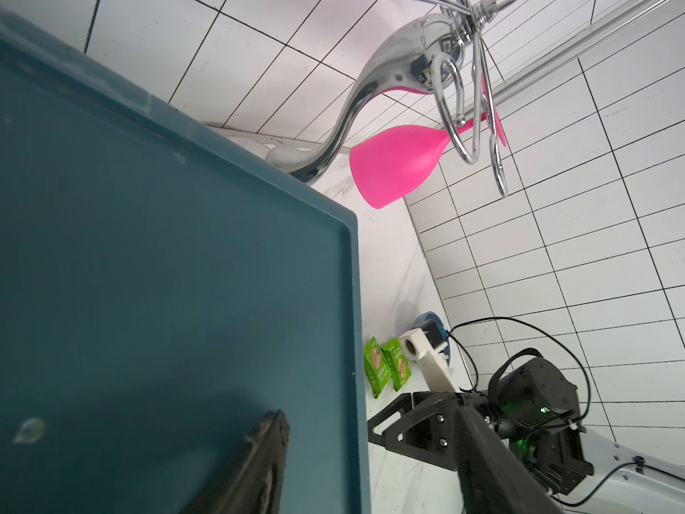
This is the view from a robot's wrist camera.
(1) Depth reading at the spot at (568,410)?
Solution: 26.3 centimetres
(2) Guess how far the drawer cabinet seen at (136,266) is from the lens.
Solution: 8.9 centimetres
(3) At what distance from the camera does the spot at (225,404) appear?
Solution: 9.5 centimetres
